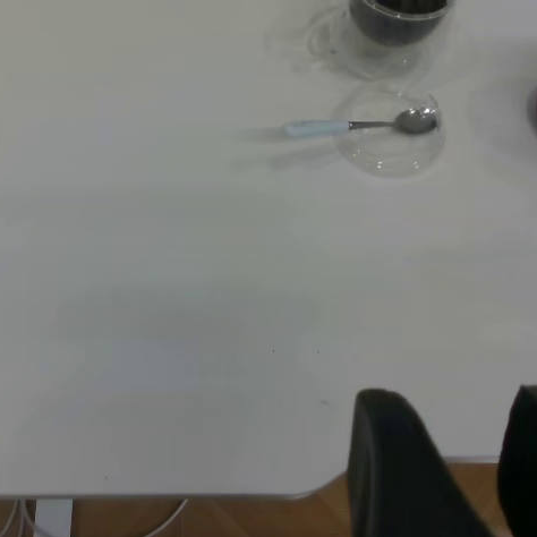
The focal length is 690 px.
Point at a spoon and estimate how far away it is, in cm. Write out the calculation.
Location: (412, 121)
Opposite edges: (286, 135), (437, 119)
Size in the image = √((437 - 286)² + (135 - 119)²) = 152 px
Actual size ≈ 12.3 cm
Distance from the camera = focal length · actual size / size in the image = 690 · 12.3 / 152 = 55.8 cm
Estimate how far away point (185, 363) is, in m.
0.481
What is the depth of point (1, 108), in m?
0.567
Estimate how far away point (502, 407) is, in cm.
47.1
